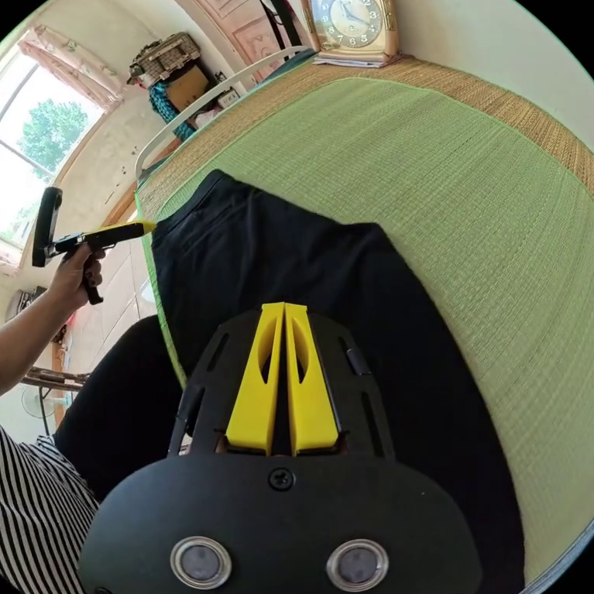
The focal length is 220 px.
* **farther one between point 388,293 and point 437,376:** Point 388,293
* **point 334,413/point 125,217 closer to camera:** Point 334,413
* **deeper object, point 348,285 vs point 406,458:** Point 348,285
